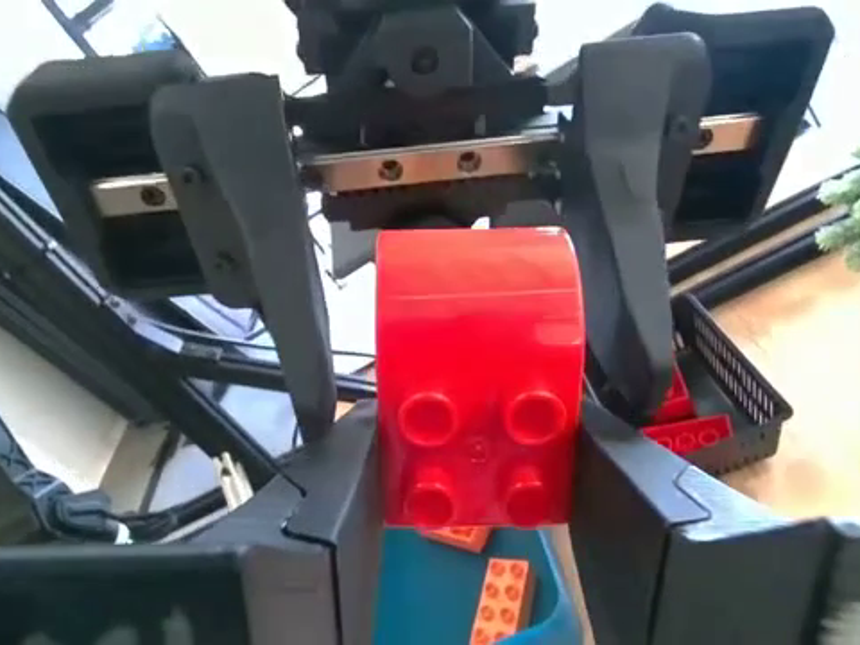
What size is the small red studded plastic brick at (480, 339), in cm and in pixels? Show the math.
Actual span ≈ 4.8 cm
Edges: (478, 230), (484, 524)
Apparent span = √((484 - 478)² + (524 - 230)²) = 294 px
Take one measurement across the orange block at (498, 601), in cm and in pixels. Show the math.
Actual span ≈ 3.5 cm
Edges: (481, 598), (530, 609)
Apparent span = √((530 - 481)² + (609 - 598)²) = 50 px
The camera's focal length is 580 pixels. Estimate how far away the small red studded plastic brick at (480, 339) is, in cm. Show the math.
Depth = focal length × actual span / apparent span = 580 × 4.8 / 294 = 9.5 cm
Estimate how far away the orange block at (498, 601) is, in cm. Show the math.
Depth = focal length × actual span / apparent span = 580 × 3.5 / 50 = 40.6 cm
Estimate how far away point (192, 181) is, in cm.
13.1
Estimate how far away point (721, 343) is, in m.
0.443
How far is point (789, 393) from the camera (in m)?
0.432
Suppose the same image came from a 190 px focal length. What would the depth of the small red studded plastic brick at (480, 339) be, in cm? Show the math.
Depth = focal length × actual span / apparent span = 190 × 4.8 / 294 = 3.1 cm
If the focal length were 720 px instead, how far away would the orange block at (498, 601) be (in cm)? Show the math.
Depth = focal length × actual span / apparent span = 720 × 3.5 / 50 = 50.4 cm
